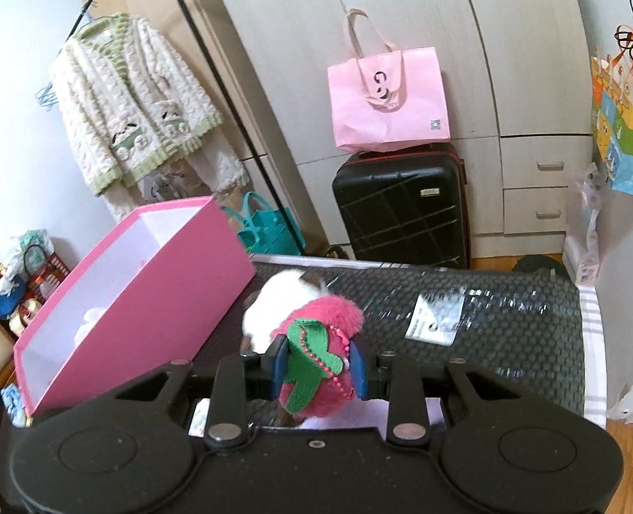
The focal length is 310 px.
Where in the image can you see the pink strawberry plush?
(321, 358)

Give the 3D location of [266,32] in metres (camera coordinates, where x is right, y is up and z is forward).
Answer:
(-0.155, 0.703, 0.783)

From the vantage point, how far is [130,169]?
2.914 feet

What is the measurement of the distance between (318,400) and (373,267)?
19.7 cm

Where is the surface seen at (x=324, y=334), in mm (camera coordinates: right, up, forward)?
(3, -34, 134)

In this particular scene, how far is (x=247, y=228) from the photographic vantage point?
3.782 feet

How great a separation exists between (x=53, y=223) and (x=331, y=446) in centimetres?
167.1

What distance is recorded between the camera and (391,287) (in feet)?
0.904

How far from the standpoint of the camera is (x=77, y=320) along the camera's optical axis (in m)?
0.339

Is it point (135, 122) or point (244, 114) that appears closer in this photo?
point (135, 122)

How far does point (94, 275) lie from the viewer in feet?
1.197

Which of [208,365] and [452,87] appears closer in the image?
[208,365]

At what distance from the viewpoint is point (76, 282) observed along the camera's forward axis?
1.117 feet

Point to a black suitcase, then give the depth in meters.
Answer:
[401, 207], 0.804 meters

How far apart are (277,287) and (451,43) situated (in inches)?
33.05

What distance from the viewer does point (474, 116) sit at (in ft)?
2.516

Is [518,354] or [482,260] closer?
[518,354]

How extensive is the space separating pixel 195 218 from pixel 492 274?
283mm

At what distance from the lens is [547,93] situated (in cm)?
62.0
